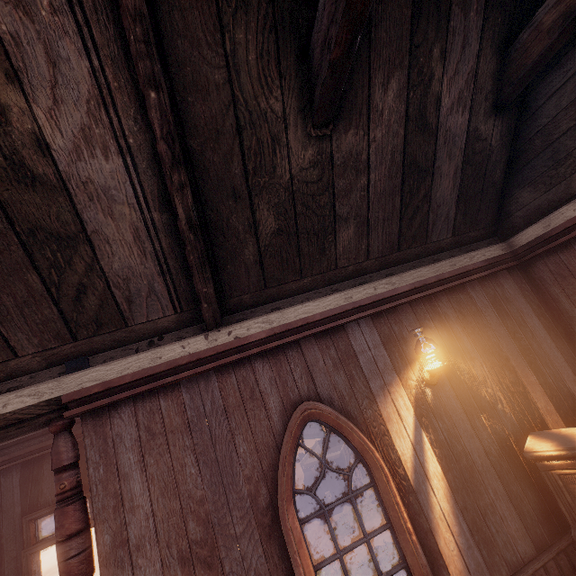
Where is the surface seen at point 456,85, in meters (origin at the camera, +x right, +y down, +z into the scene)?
(1.98, -2.38, 3.38)

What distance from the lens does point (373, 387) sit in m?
3.34

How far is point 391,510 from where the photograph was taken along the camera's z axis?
2855 mm

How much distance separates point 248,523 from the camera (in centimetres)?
267

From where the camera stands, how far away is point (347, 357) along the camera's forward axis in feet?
11.2

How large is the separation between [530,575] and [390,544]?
5.04 m

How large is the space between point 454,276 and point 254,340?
294cm

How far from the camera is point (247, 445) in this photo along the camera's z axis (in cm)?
291

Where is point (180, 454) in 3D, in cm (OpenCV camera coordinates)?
(-104, 161, 278)

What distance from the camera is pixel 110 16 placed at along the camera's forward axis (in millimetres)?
2137

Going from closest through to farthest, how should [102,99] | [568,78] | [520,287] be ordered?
[102,99] → [568,78] → [520,287]

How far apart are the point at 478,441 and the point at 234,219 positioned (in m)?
3.73

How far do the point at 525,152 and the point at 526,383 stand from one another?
314 centimetres

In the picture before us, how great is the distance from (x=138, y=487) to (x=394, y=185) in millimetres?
4226

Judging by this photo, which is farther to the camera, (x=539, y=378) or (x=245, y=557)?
(x=539, y=378)

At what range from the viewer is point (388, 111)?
3201mm

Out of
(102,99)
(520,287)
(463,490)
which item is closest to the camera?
(102,99)

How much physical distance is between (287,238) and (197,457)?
2453 mm

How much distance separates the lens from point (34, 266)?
2.56 metres

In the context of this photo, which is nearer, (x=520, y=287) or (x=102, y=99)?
(x=102, y=99)

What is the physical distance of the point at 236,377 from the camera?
10.3 feet

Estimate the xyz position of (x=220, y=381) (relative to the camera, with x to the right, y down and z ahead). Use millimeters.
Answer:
(-719, 999, 3088)

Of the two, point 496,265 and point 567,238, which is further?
point 496,265
